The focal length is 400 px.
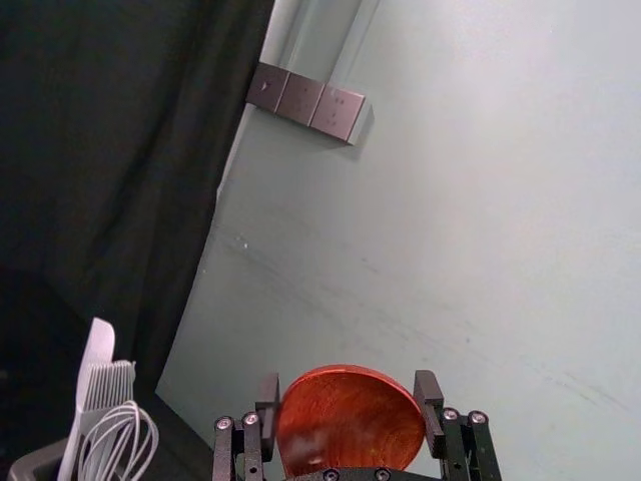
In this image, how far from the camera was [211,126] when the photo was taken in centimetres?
84.8

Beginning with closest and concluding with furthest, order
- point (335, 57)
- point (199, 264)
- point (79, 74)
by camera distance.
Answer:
1. point (79, 74)
2. point (335, 57)
3. point (199, 264)

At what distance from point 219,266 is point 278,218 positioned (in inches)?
7.79

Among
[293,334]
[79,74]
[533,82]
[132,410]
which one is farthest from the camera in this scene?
[293,334]

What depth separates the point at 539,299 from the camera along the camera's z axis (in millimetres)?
617

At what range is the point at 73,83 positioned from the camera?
0.674 m

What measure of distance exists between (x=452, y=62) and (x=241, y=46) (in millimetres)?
426

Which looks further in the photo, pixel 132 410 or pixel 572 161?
pixel 572 161

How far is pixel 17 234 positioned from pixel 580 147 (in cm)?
97.6

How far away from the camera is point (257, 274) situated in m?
0.875

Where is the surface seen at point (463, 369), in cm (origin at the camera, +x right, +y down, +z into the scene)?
(24.6, 22.0, 67.5)

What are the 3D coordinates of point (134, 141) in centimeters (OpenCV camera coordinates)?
(-36.9, -19.9, 78.2)

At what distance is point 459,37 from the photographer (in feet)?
2.172

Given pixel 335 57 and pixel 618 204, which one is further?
pixel 335 57

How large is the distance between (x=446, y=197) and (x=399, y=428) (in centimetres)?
58.4

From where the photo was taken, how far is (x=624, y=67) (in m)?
0.555

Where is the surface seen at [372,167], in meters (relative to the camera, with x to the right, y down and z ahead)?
(0.098, -0.139, 0.745)

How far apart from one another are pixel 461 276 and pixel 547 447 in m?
0.296

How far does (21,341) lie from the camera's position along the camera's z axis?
0.612m

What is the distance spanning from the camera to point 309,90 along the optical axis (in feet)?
2.508

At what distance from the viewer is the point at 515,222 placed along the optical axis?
0.631 m

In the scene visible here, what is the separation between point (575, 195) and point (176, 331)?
89.6 cm

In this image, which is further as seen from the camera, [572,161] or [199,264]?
[199,264]
